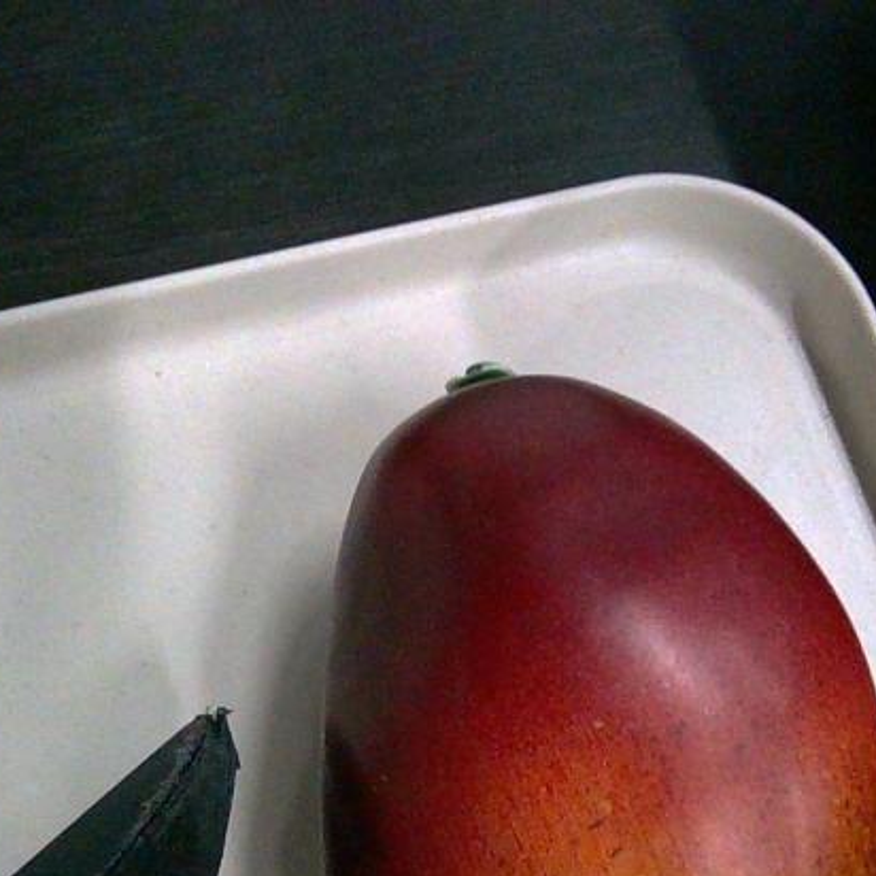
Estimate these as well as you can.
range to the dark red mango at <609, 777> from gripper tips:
25 millimeters
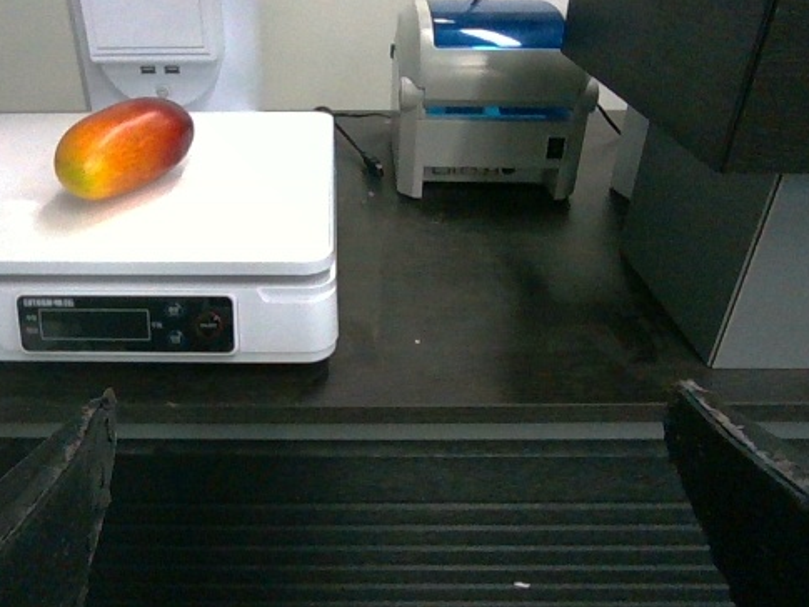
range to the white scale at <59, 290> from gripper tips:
341 millimeters
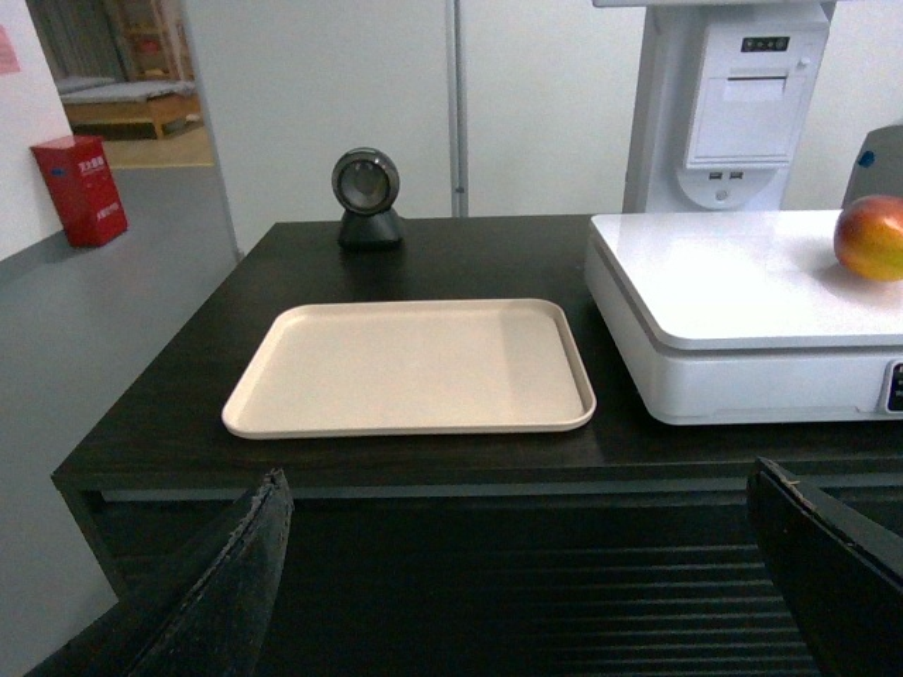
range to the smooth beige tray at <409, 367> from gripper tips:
431 millimeters
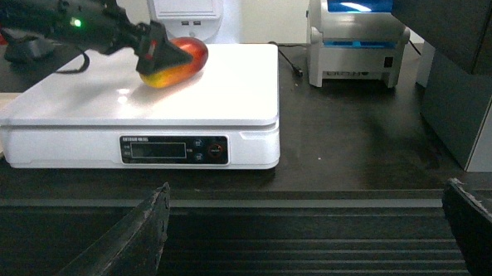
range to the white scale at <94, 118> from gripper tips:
367 millimeters
